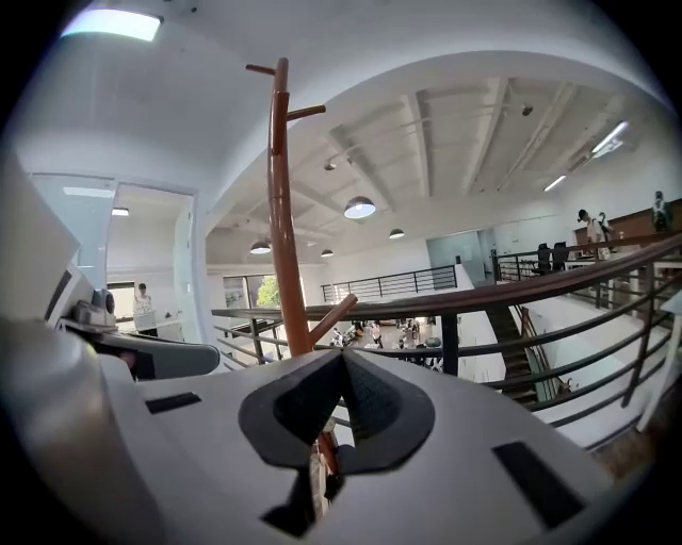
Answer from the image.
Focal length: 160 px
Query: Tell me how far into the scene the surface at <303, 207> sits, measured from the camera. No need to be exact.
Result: 461cm
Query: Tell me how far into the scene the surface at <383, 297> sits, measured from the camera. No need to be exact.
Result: 640cm
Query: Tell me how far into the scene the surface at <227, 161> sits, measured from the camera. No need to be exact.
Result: 142cm
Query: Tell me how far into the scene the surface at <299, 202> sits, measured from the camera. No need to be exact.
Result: 431cm
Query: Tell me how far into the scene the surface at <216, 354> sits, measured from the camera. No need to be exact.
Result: 12cm
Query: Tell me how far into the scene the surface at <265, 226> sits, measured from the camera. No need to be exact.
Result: 476cm
